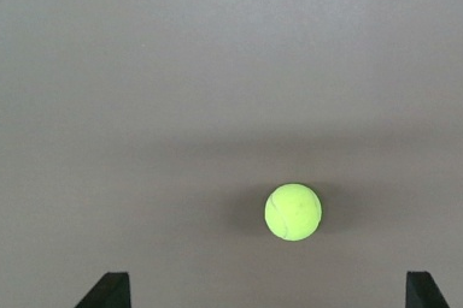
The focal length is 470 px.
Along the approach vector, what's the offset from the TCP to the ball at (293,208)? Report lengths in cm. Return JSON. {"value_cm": 33.8}
